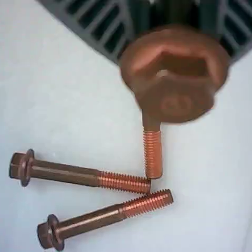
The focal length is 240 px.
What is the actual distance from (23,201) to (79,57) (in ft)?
0.56

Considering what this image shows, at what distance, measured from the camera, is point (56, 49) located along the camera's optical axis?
26.8cm

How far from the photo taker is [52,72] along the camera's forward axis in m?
0.27

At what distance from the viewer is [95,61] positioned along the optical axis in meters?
0.27

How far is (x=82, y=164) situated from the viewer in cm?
26.2

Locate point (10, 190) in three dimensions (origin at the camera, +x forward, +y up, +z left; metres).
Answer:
(0.247, -0.068, 0.122)

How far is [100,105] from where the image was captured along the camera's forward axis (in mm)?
271

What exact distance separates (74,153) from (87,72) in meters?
0.09

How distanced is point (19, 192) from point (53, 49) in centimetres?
16.2

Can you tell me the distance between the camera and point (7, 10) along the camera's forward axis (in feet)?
0.86

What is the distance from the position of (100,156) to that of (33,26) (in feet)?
0.55

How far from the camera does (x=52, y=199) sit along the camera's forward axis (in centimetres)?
25.1

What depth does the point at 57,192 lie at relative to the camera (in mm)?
253

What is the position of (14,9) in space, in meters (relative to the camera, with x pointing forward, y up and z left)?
(0.264, 0.133, 0.127)

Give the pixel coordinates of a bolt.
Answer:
[174,79]
